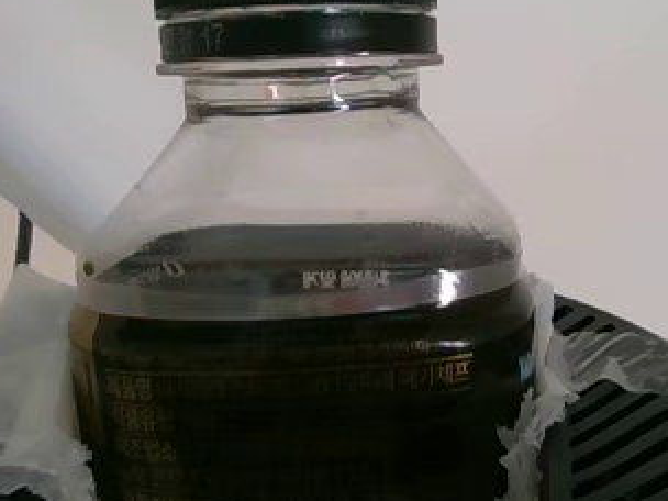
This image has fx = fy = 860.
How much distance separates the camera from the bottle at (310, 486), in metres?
0.092 metres.
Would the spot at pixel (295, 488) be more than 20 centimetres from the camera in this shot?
No.
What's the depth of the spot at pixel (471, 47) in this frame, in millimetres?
565 millimetres.
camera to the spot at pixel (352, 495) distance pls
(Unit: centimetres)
9.2 centimetres.
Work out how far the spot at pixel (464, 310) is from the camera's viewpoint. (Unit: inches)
3.7 inches.
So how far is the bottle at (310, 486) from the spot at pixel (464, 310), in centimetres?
2.5 centimetres.
